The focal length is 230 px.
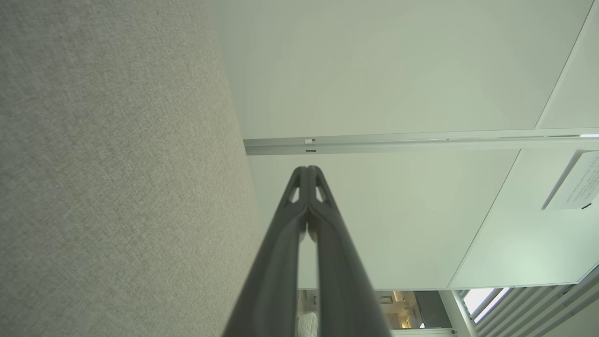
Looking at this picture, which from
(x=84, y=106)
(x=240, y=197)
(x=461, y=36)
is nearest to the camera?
(x=84, y=106)

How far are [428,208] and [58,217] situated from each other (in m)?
1.027

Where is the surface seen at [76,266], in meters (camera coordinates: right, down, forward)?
(-0.140, 0.068, 0.131)

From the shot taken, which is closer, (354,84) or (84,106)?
(84,106)

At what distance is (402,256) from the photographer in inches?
42.30

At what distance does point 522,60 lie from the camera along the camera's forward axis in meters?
0.571

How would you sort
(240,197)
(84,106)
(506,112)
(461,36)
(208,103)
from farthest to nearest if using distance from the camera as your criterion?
(506,112) > (461,36) > (240,197) > (208,103) > (84,106)

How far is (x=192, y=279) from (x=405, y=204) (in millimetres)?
841

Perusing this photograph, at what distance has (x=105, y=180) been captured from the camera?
0.501 feet

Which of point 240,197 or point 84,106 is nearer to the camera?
point 84,106

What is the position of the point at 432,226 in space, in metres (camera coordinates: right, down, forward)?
(0.556, 0.295, 0.953)

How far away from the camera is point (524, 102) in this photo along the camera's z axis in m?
0.632

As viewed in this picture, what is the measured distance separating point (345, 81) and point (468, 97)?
355mm

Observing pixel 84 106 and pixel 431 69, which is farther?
pixel 431 69

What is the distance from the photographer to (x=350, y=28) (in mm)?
580

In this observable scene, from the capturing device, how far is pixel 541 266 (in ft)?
3.393

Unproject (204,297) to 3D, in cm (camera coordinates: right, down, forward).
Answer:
(-11.8, 17.1, 26.8)

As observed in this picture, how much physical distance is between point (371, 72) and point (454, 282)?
1.197 m

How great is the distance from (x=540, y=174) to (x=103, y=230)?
1.178 metres

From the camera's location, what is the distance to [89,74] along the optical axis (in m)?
0.142

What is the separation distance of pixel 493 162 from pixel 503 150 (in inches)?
2.03

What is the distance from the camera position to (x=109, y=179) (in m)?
0.156

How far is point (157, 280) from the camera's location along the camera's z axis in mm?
197
